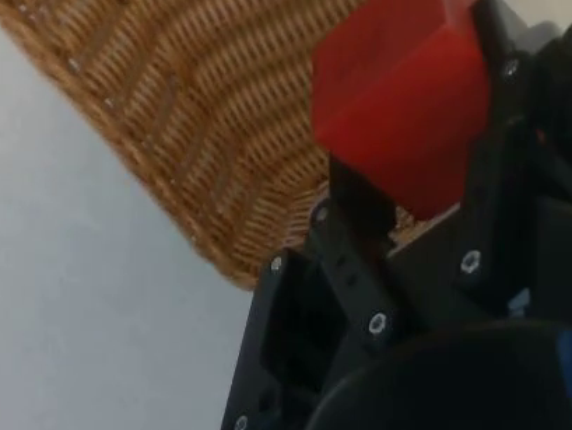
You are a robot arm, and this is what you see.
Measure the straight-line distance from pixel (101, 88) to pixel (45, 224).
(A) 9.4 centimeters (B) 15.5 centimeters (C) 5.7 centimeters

(B) 15.5 centimeters

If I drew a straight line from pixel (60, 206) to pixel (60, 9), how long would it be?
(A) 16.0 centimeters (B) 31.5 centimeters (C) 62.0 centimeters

(A) 16.0 centimeters

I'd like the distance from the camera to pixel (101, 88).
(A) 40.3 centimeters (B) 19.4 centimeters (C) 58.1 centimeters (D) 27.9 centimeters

(A) 40.3 centimeters

